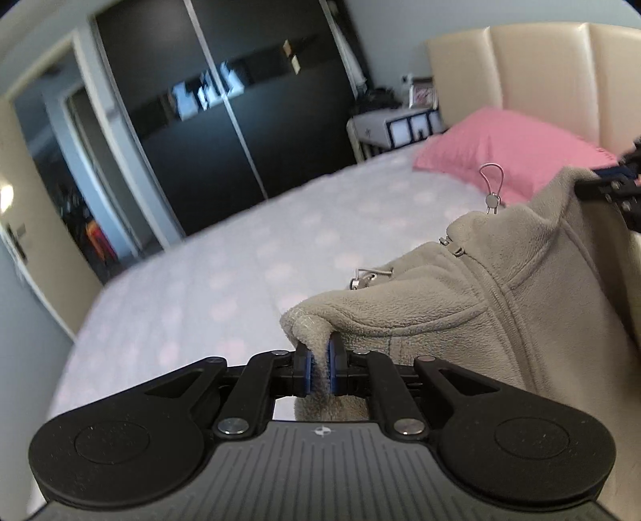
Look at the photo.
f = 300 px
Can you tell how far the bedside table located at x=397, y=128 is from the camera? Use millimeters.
1397 mm
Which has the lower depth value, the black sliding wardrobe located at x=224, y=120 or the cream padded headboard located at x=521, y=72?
the cream padded headboard
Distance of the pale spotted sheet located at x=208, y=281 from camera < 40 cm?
no
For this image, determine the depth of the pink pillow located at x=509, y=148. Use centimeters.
68.7 cm
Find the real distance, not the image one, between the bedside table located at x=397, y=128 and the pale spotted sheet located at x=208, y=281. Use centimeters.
118.1 cm
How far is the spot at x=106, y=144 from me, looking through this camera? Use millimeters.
2557 mm
